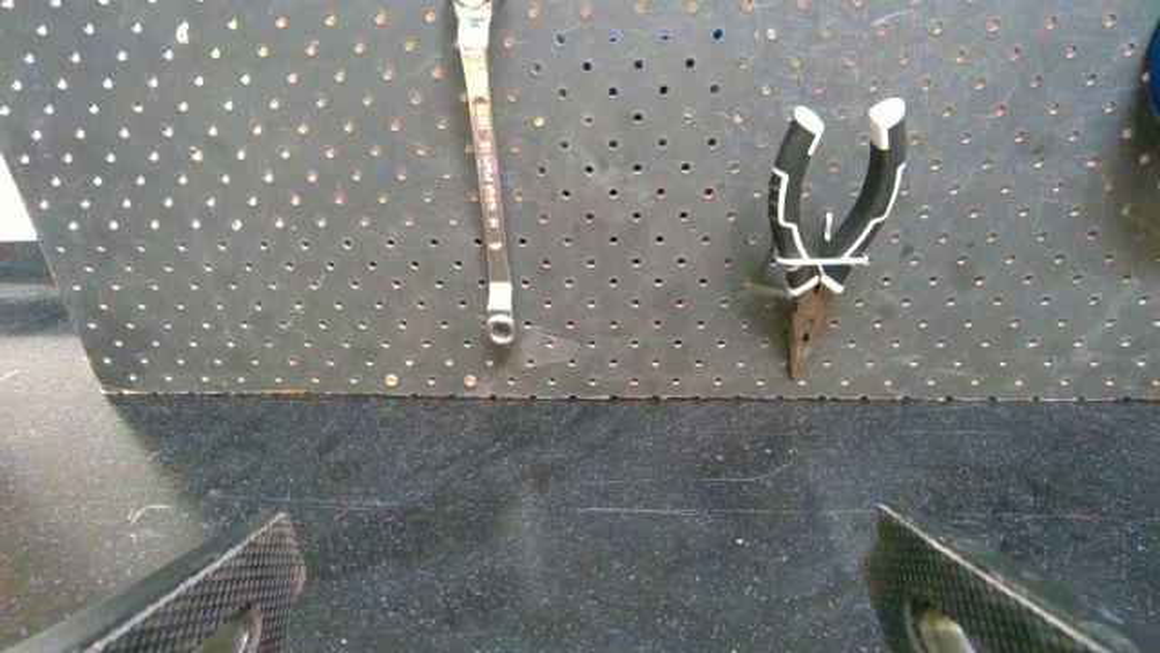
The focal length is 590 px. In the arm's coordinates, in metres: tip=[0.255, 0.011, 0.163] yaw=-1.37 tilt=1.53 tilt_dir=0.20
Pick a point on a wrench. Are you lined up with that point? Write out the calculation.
Wrench: pixel (486, 175)
Going straight down, the gripper lands: below the picture
Offset right in the picture ≈ -0.059 m
Offset up in the picture ≈ 0.247 m
Picture right, in the arm's axes = (cos(yaw), sin(yaw)) = (cos(-1.37), sin(-1.37)) = (0.199, -0.980)
Picture up, in the arm's axes = (-sin(yaw), cos(yaw)) = (0.980, 0.199)
Move = offset right × picture right + offset up × picture up = -0.059 × (0.199, -0.980) + 0.247 × (0.980, 0.199) = (0.230, 0.107) m
Target = tip + move = (0.255, 0.011) + (0.230, 0.107) = (0.485, 0.118) m
Distance to move = √(0.230² + 0.107²) = 0.254 m
Lined up (within 0.02 m)? 0.254 ≥ 0.02, so no
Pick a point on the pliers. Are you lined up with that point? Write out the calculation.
Pliers: pixel (825, 227)
Going straight down, the gripper lands: below the picture
Offset right in the picture ≈ 0.126 m
Offset up in the picture ≈ 0.248 m
Picture right, in the arm's axes = (cos(yaw), sin(yaw)) = (cos(-1.37), sin(-1.37)) = (0.199, -0.980)
Picture up, in the arm's axes = (-sin(yaw), cos(yaw)) = (0.980, 0.199)
Move = offset right × picture right + offset up × picture up = 0.126 × (0.199, -0.980) + 0.248 × (0.980, 0.199) = (0.268, -0.074) m
Target = tip + move = (0.255, 0.011) + (0.268, -0.074) = (0.523, -0.063) m
Distance to move = √(0.268² + (-0.074)²) = 0.278 m
Lined up (within 0.02 m)? 0.278 ≥ 0.02, so no
